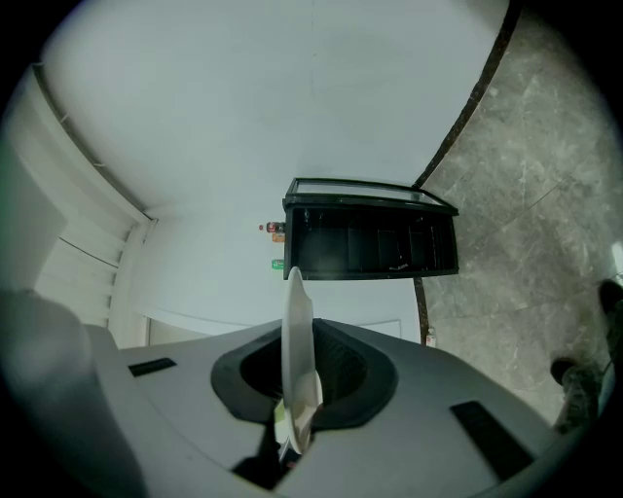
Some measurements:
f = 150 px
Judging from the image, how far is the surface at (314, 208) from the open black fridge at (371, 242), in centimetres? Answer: 51.3 cm
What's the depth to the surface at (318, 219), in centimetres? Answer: 84.6 cm
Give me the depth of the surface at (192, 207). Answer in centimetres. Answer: 120.3 cm
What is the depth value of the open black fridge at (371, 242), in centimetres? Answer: 100.7 cm
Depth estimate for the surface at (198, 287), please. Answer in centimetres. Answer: 101.6 cm
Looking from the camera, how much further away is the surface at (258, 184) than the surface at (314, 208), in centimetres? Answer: 29.5 cm
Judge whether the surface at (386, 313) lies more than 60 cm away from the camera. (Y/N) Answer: Y
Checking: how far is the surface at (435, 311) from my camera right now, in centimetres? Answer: 86.1 cm
